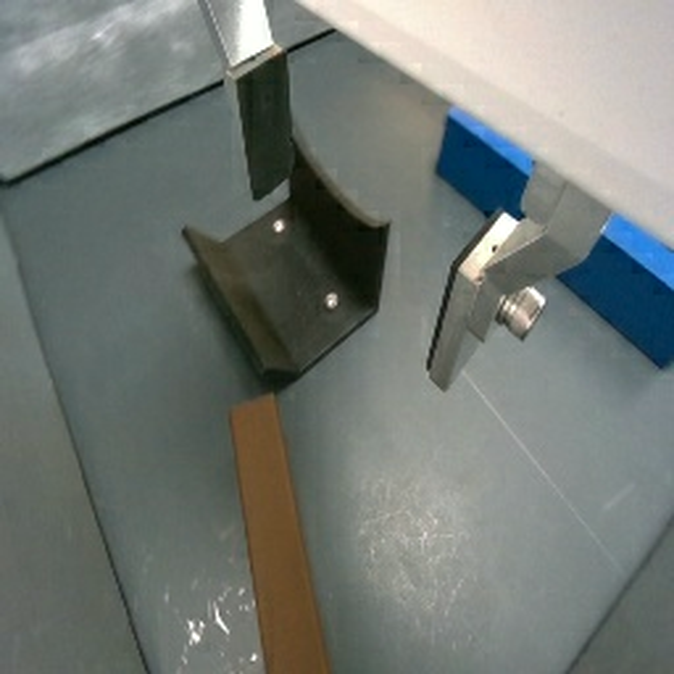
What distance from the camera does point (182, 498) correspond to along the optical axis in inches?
10.51

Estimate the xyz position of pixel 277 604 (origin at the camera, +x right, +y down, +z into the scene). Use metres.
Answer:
(-0.025, 0.097, 0.198)

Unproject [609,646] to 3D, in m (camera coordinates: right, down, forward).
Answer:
(0.153, 0.127, 0.222)

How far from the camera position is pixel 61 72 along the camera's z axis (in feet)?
1.296

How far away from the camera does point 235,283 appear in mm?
316

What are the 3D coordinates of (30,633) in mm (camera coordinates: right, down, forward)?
(-145, 108, 198)

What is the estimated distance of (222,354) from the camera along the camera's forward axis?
1.028ft

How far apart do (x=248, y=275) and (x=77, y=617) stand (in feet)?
0.671

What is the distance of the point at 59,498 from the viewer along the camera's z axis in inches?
9.59

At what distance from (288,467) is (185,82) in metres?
0.361

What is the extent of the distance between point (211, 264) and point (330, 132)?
0.191 m

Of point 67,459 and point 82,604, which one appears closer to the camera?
point 82,604

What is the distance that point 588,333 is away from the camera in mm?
325

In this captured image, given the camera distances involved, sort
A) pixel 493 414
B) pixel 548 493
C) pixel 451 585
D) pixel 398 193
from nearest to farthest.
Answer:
pixel 451 585 < pixel 548 493 < pixel 493 414 < pixel 398 193

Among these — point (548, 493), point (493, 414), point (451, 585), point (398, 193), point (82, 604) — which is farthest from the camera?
point (398, 193)

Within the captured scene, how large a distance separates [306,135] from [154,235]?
171 millimetres

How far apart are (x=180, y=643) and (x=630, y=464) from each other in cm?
30.2

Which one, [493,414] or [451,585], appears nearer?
[451,585]

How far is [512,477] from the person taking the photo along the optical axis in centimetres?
27.4

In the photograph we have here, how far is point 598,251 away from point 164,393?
0.336 m

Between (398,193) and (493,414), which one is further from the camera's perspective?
(398,193)

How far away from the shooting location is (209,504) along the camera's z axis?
0.266 metres

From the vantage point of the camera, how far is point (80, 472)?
0.262 m
